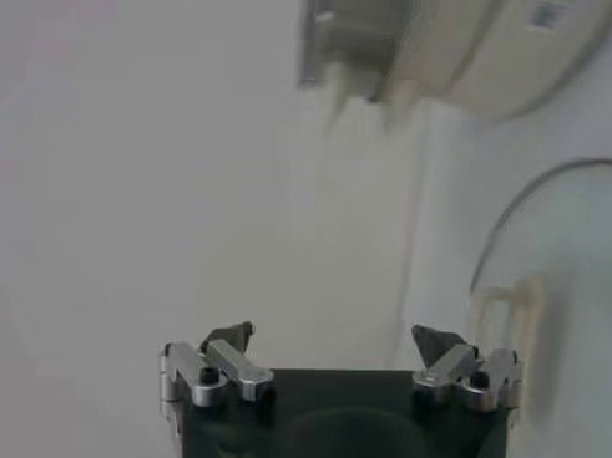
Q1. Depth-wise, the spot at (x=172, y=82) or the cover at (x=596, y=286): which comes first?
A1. the cover at (x=596, y=286)

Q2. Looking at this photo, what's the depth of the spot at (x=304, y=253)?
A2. 27.3 in

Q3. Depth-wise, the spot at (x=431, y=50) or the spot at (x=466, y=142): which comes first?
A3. the spot at (x=431, y=50)

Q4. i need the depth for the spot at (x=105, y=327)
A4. 27.5 in

